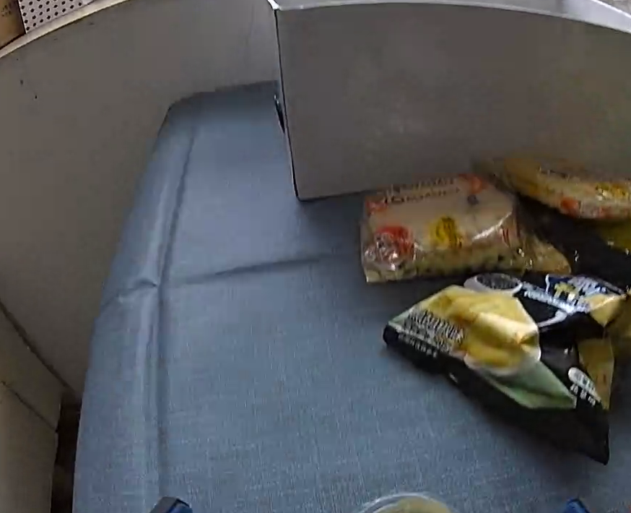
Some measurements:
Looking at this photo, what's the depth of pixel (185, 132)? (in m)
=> Approx. 0.379 meters.
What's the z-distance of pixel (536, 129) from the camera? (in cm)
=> Approx. 25.1 centimeters.
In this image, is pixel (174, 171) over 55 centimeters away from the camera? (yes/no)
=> No.
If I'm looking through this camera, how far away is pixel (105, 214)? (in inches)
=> Approx. 21.2 inches.
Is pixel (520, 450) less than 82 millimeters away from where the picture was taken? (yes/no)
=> No.
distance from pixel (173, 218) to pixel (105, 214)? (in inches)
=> Approx. 12.6 inches.
